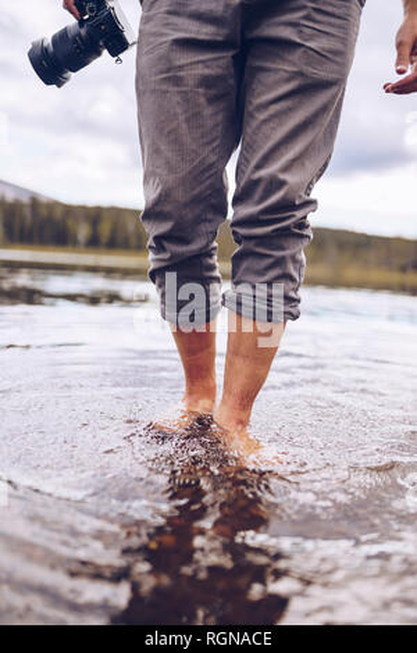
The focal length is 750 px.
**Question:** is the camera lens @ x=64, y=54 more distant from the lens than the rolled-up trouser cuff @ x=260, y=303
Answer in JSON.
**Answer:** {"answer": true}

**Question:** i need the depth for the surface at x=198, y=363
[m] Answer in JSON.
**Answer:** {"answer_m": 1.52}

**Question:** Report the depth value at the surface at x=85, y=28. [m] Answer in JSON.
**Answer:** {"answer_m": 1.57}

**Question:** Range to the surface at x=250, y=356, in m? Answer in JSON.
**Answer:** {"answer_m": 1.34}

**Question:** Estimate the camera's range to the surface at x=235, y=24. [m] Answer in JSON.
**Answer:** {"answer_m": 1.31}

